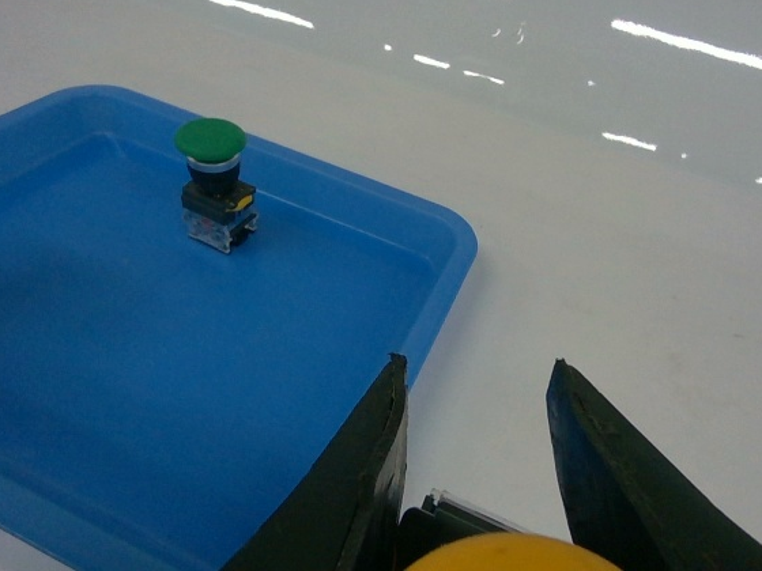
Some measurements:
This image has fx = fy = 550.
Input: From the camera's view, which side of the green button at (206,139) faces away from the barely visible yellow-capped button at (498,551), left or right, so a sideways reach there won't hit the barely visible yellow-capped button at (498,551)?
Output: left
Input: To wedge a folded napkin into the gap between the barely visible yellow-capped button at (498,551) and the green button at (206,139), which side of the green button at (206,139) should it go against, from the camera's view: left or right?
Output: right
